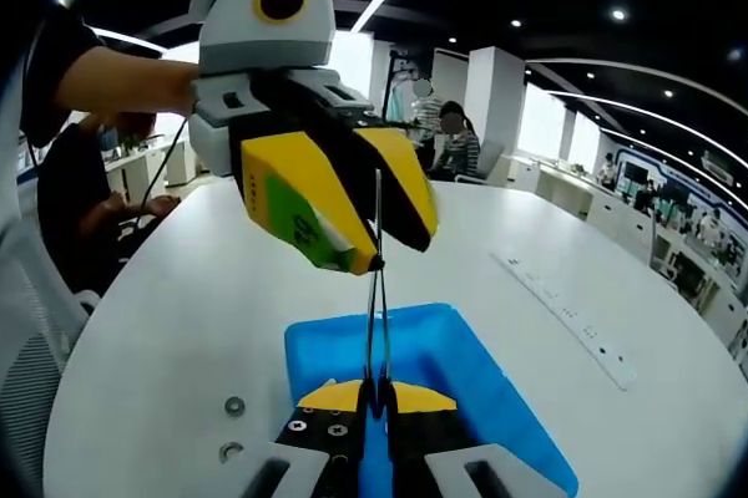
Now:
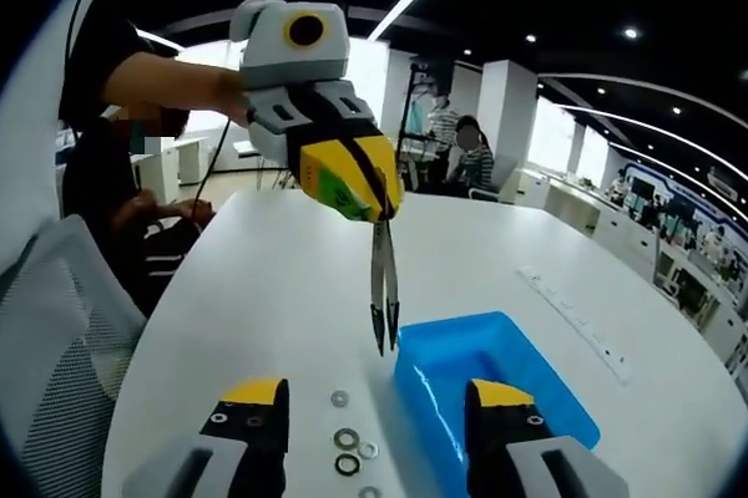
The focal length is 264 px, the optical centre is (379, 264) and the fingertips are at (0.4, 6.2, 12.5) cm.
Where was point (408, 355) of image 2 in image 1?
[302, 355]
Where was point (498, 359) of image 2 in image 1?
[441, 361]
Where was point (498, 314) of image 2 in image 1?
[440, 306]
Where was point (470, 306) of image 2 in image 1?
[415, 297]
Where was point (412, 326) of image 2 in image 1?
[311, 322]
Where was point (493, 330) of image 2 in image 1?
[434, 326]
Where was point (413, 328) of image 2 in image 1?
[313, 324]
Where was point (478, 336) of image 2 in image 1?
[415, 334]
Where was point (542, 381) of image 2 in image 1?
[498, 390]
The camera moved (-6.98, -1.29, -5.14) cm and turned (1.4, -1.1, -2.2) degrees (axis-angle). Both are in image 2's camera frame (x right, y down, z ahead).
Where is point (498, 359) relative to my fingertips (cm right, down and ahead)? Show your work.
In image 1: (441, 361)
Lens distortion: too large to triangulate
Depth ~ 24.0 cm
Right of the camera ~ 12.2 cm
Down from the camera ~ 9.8 cm
Offset = (right, down, depth) - fingertips = (12.2, 9.8, 24.0) - (0.4, 6.2, 12.5) = (11.8, 3.6, 11.5) cm
Between the fingers? no
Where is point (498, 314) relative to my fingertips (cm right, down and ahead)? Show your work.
In image 1: (440, 306)
Lens distortion: too large to triangulate
Depth ~ 24.1 cm
Right of the camera ~ 11.8 cm
Down from the camera ~ 5.0 cm
Offset = (right, down, depth) - fingertips = (11.8, 5.0, 24.1) - (0.4, 6.2, 12.5) = (11.4, -1.2, 11.6) cm
Between the fingers? no
